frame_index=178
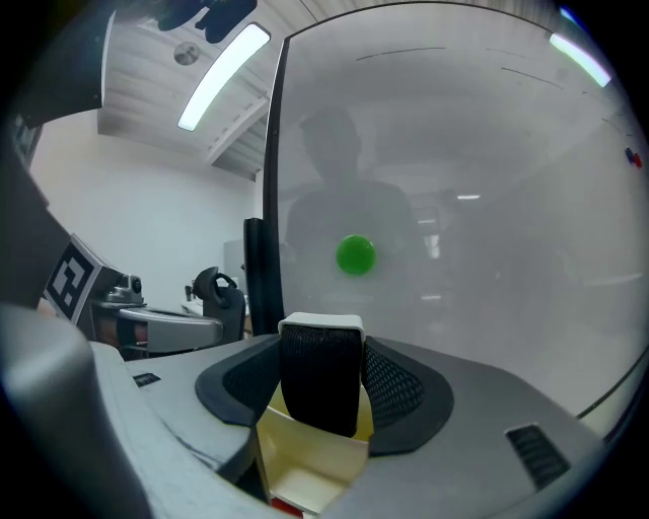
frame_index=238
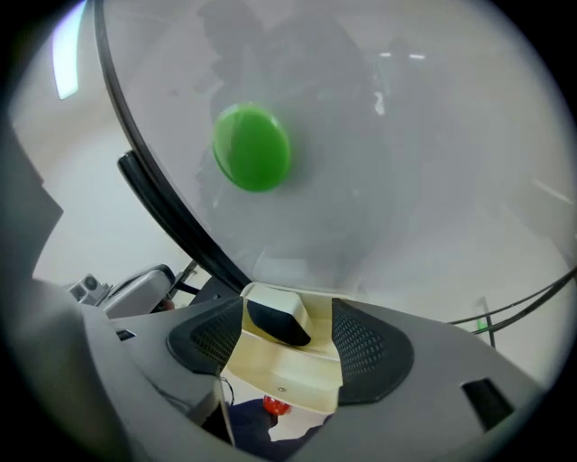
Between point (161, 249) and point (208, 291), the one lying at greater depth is point (161, 249).
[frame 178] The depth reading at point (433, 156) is 9 centimetres.
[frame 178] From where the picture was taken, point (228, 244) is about 217 centimetres away.
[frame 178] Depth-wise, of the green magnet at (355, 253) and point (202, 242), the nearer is the green magnet at (355, 253).
